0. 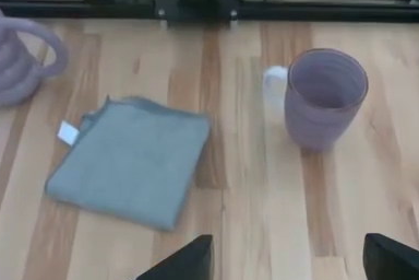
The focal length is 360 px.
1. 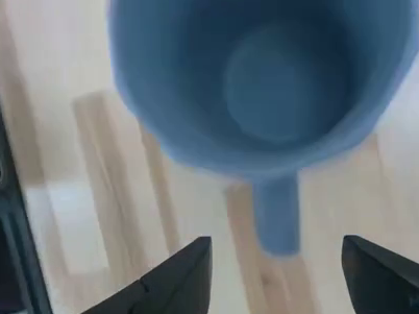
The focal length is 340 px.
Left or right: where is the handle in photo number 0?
Left

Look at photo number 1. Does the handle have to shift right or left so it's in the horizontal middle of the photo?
Left

